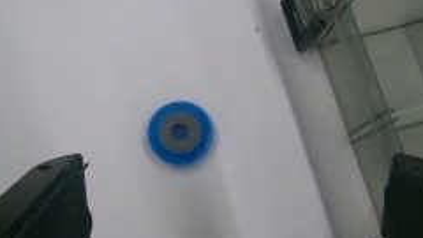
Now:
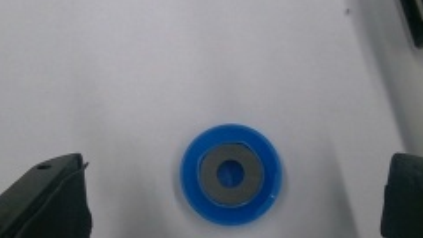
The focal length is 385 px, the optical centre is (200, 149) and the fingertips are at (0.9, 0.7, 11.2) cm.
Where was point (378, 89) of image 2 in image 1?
[276, 79]
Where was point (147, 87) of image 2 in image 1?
[124, 78]
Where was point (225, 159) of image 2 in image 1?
[176, 122]
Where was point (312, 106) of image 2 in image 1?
[234, 90]
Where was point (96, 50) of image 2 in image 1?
[90, 55]
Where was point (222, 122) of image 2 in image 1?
[174, 99]
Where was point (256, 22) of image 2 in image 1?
[196, 35]
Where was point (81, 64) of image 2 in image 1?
[80, 65]
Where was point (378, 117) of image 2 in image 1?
[277, 97]
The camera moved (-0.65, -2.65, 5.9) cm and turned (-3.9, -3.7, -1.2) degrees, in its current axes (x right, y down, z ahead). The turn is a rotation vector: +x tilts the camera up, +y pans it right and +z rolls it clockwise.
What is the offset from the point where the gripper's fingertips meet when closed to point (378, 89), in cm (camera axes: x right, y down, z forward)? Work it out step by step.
In image 1: (276, 79)
Lens distortion: small
Corrected for the turn = (276, 79) rotated by (3.9, 3.7, 1.2) degrees = (305, 52)
Disparity in x = 305 - 378 = -73 px
Pixels from centre = 305 - 200 = 105 px
Depth = (focal length * move right - pixels from centre * move ahead) / disparity = (385 * (-0.65) - 105 * 5.9) / (-73) = (-250.25 - 619.5) / (-73) = -869.75 / (-73) = 11.9 cm
Right of the camera = (x - centre x) * depth / focal length = (378 - 200) * 11.9 / 385 = 5.5 cm
Down from the camera = (y - centre y) * depth / focal length = (89 - 149) * 11.9 / 385 = -1.9 cm
From the fingertips = (right, down, depth) - fingertips = (5.5, -1.9, 11.9) - (0.9, 0.7, 11.2) = (4.6, -2.6, 0.7) cm
Between the fingers? no
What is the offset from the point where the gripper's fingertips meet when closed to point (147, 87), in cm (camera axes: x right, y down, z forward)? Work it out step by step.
In image 1: (124, 78)
Lens distortion: small
Corrected for the turn = (124, 78) rotated by (3.9, 3.7, 1.2) degrees = (150, 50)
Disparity in y = 50 - 87 = -37 px
Pixels from centre = 50 - 149 = -99 px
Depth = (focal length * move down - pixels from centre * move ahead) / disparity = (385 * (-2.65) - (-99) * 5.9) / (-37) = (-1020.25 - (-584.1)) / (-37) = -436.15 / (-37) = 11.8 cm
Right of the camera = (x - centre x) * depth / focal length = (147 - 200) * 11.8 / 385 = -1.6 cm
Down from the camera = (y - centre y) * depth / focal length = (87 - 149) * 11.8 / 385 = -1.9 cm
From the fingertips = (right, down, depth) - fingertips = (-1.6, -1.9, 11.8) - (0.9, 0.7, 11.2) = (-2.5, -2.6, 0.6) cm
Between the fingers? no
